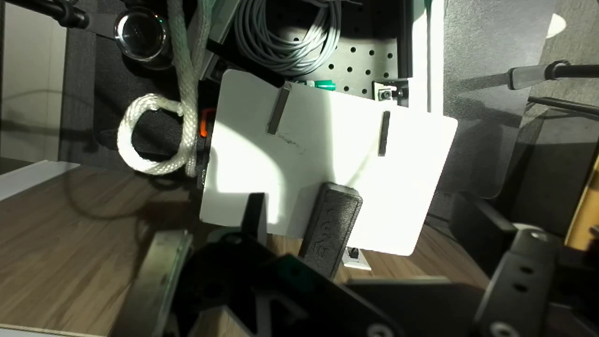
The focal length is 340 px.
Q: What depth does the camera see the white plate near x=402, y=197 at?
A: 46.6 centimetres.
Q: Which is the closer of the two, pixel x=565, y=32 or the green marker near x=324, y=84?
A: The green marker near x=324, y=84.
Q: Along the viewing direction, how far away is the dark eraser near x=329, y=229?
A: 44.0 centimetres.
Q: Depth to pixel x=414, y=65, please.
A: 42.0 centimetres.
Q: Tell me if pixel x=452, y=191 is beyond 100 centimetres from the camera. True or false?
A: False.
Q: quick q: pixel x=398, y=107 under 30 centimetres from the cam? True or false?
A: False.
